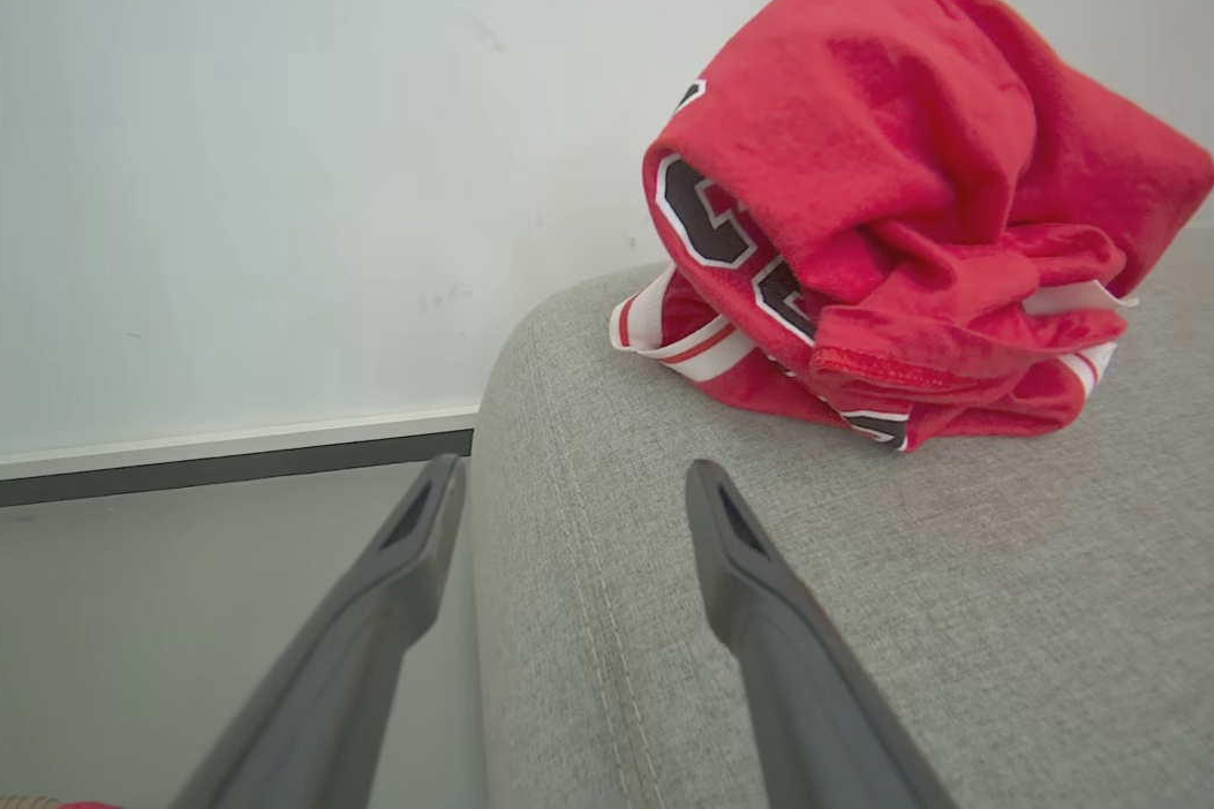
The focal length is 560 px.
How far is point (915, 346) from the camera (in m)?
0.136
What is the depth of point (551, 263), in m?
0.549
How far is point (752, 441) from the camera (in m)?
0.187
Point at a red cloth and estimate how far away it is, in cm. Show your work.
Pixel: (913, 190)
Opposite edges: (785, 413), (1019, 18)
Apparent size = √((1019 - 785)² + (413 - 18)²) = 459 px
True size ≈ 13.8 cm
Distance from the camera = focal length × true size / apparent size = 560 × 13.8 / 459 = 16.8 cm
